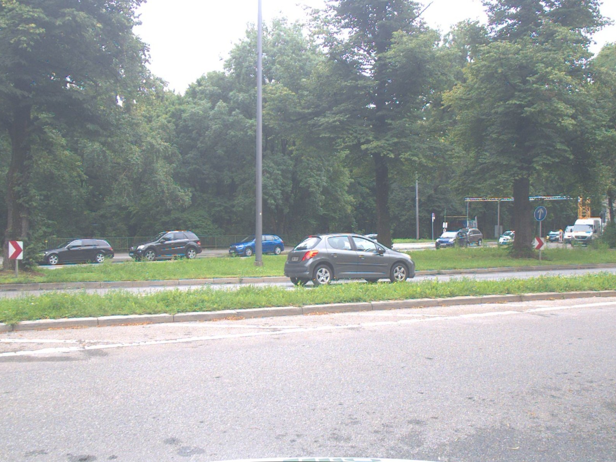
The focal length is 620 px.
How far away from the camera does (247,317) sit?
34.2ft

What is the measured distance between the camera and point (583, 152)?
28809 millimetres

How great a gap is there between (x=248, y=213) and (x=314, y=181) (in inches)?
317

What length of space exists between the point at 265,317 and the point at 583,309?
19.9ft

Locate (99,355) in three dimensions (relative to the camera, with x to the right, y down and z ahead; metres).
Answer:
(-2.49, 1.42, 7.41)

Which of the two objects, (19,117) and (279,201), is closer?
(19,117)

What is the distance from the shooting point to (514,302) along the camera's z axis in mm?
12733

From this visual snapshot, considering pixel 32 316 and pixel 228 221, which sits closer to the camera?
pixel 32 316

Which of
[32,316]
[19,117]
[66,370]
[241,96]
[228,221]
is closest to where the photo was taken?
[66,370]

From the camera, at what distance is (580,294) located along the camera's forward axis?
13711mm

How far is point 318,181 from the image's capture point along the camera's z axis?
51.3m

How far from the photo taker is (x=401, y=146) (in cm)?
3051

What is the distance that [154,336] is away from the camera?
871 cm

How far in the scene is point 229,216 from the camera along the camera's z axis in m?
52.9

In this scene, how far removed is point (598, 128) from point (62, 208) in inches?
1302

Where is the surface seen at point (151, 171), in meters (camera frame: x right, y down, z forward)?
(-11.40, -4.11, 45.07)

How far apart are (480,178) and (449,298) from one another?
1816 cm

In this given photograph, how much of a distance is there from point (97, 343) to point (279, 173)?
41809 millimetres

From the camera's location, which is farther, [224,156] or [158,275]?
[224,156]

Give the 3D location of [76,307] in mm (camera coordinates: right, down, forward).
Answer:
(-3685, 1160, 9871)

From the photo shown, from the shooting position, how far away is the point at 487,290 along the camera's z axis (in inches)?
513

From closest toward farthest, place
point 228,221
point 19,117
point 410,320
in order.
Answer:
point 410,320 → point 19,117 → point 228,221

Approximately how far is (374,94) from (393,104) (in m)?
1.02
